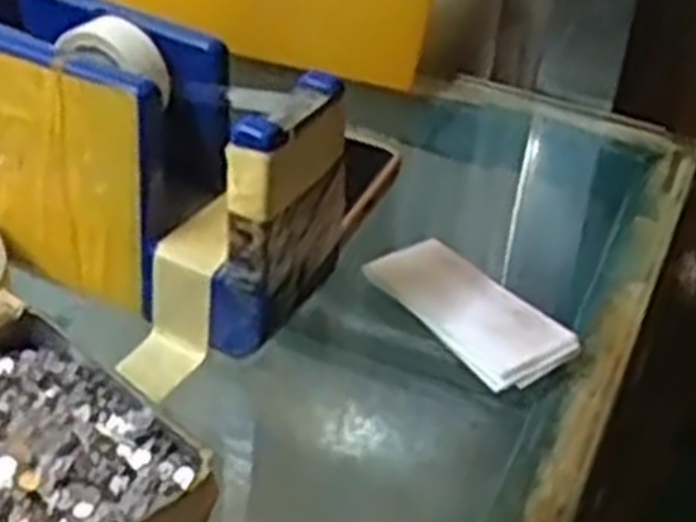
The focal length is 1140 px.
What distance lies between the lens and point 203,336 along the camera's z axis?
349 millimetres

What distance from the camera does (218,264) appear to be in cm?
33.3

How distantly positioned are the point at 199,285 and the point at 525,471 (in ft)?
0.359

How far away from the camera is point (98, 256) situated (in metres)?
0.352

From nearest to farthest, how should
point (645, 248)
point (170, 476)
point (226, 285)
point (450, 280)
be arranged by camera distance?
1. point (170, 476)
2. point (226, 285)
3. point (450, 280)
4. point (645, 248)

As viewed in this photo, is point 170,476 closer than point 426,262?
Yes

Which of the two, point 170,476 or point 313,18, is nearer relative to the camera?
point 170,476

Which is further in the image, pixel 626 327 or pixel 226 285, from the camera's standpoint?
pixel 626 327

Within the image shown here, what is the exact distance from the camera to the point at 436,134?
52.7cm

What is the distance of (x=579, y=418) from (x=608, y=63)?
16.61 inches

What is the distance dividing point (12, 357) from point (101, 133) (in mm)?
69

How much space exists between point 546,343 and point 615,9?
0.401 m

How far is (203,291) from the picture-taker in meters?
0.339

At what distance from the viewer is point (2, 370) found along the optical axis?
329mm

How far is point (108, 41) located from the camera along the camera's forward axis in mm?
338

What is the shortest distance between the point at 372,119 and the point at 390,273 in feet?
0.524

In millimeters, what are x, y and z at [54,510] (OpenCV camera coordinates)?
(-72, 61, 284)

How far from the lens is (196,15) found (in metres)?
0.542

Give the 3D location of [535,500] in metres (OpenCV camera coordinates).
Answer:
(0.053, 0.067, 0.316)

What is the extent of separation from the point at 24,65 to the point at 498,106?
0.812 feet

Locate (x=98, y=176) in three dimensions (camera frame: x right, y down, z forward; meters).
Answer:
(-0.073, -0.025, 0.337)

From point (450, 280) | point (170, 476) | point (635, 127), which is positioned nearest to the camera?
point (170, 476)

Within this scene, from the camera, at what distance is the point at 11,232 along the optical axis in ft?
1.203
